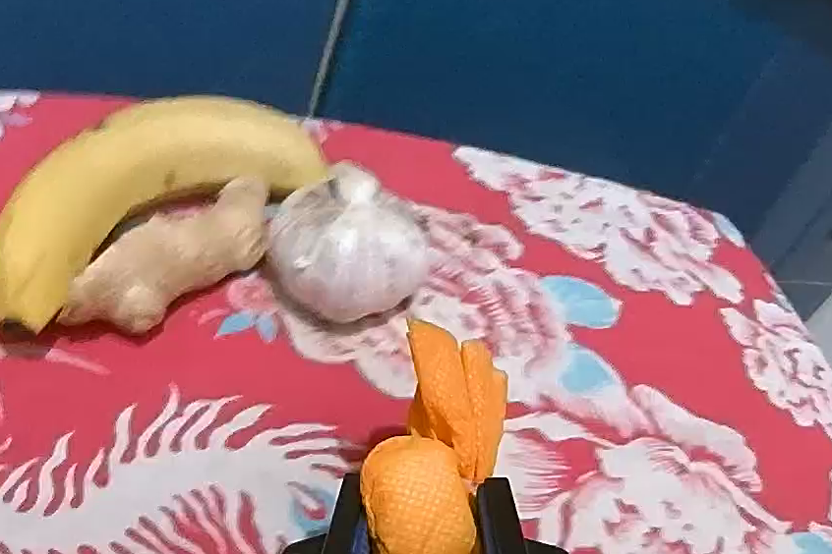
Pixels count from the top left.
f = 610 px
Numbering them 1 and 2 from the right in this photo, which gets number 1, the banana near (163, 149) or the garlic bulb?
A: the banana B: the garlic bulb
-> B
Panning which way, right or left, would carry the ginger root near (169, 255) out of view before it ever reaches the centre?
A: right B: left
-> A
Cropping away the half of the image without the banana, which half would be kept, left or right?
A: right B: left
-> B
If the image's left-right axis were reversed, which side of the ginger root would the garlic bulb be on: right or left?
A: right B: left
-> B
